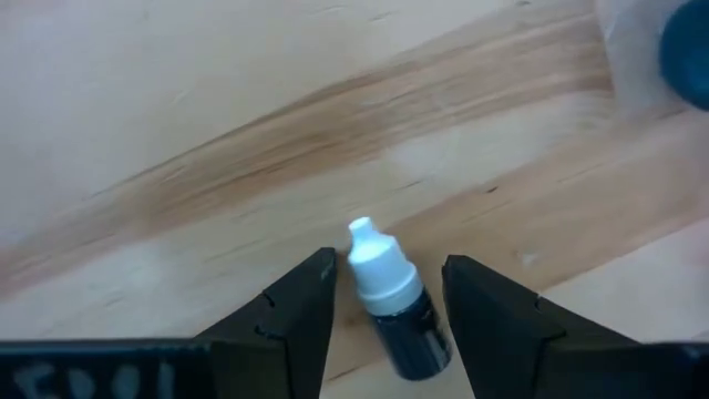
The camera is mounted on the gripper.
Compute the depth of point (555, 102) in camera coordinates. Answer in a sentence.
In camera coordinates, point (555, 102) has a depth of 0.097 metres.
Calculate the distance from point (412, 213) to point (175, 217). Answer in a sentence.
The actual distance between point (412, 213) and point (175, 217) is close to 0.065 metres.
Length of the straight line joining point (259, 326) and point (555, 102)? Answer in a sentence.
The estimated distance from point (555, 102) to point (259, 326) is 0.093 metres.
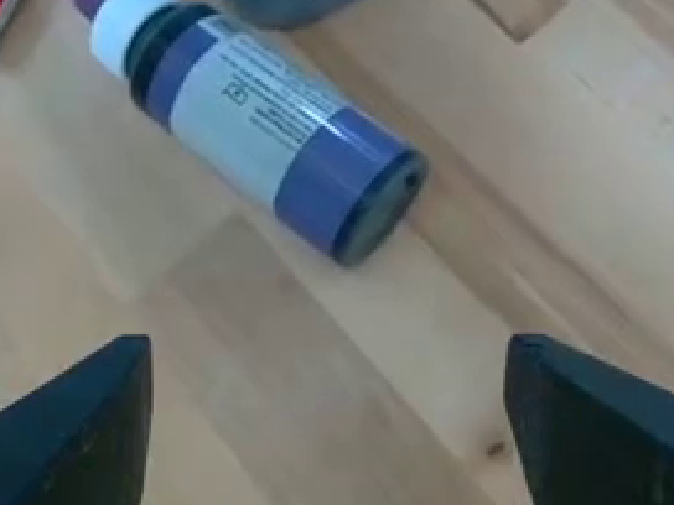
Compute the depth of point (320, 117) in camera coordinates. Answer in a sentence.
In camera coordinates, point (320, 117) has a depth of 0.197 metres.
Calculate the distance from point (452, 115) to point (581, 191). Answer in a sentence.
The actual distance between point (452, 115) and point (581, 191) is close to 0.040 metres.
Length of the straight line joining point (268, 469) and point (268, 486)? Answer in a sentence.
The estimated distance from point (268, 486) to point (268, 469) is 0.004 metres.
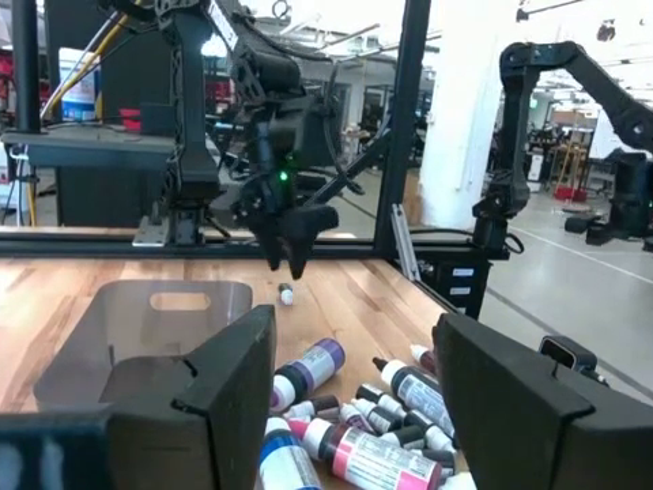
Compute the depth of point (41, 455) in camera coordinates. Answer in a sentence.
In camera coordinates, point (41, 455) has a depth of 0.035 metres.
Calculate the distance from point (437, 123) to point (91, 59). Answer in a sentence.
The actual distance between point (437, 123) and point (91, 59) is close to 3.273 metres.
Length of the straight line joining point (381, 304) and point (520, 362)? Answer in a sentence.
The estimated distance from point (520, 362) to point (381, 304) is 0.595 metres.
